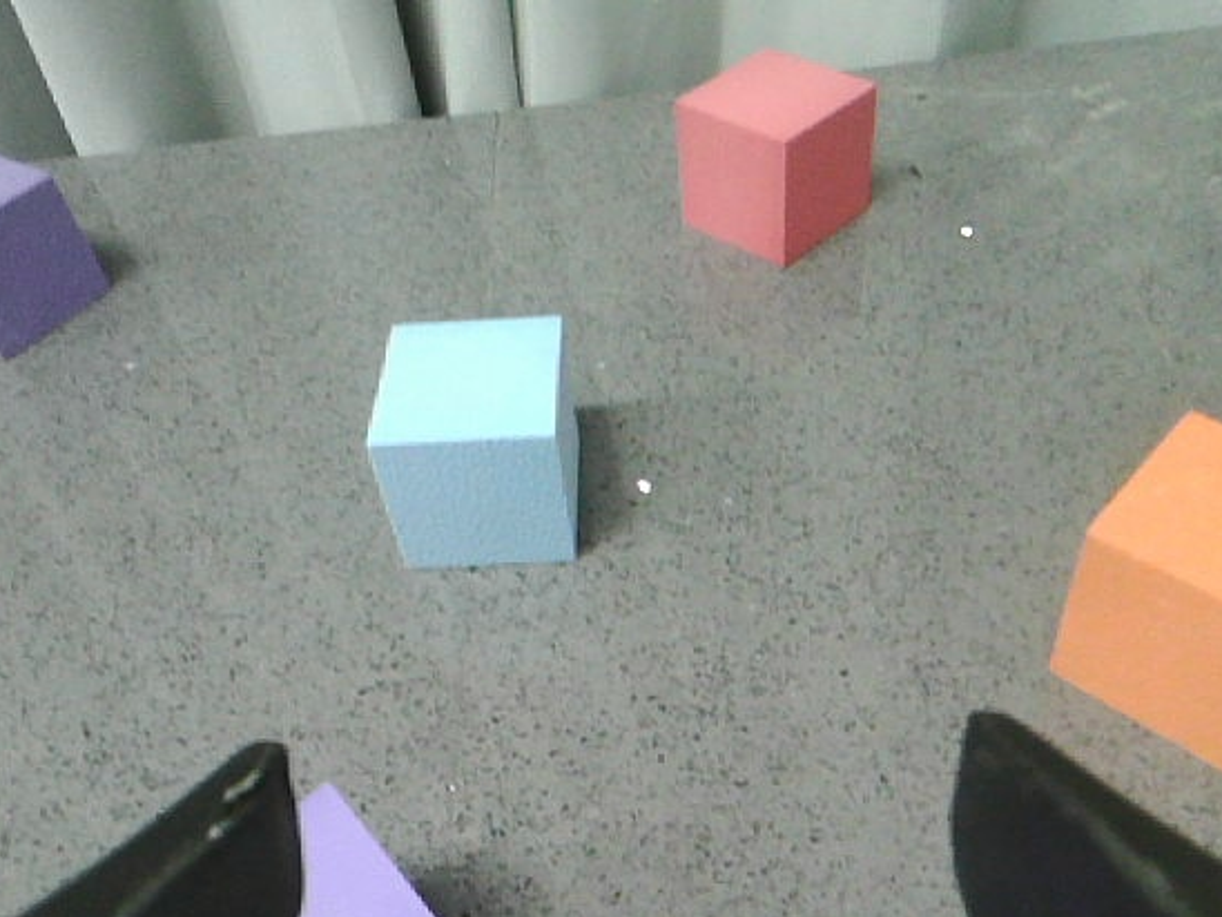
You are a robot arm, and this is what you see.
Towing the orange cube at [1198, 614] and the textured red cube at [779, 132] away from the lens together, is the textured red cube at [779, 132] the trailing one? -> No
Suppose you skip the orange cube at [1198, 614] except when it is nearer the camera than the purple cube at [5, 268]. Do you skip the orange cube at [1198, 614]? -> No
To start with the rightmost of the two items in the image, which should the arm pick up, the purple cube at [5, 268] or the blue block at [476, 422]? -> The blue block
Going by the picture, should the orange cube at [1198, 614] be shifted right or left to make it less off-centre? -> Left
In a y-up frame laid over the photo, is the y component of the offset vector from the purple cube at [5, 268] toward the blue block at [476, 422] negative or positive? -> Negative
If a divider were set up midway between the textured red cube at [779, 132] and the blue block at [476, 422], which compartment would the blue block at [476, 422] end up in, from the camera's view: left or right? -> Left
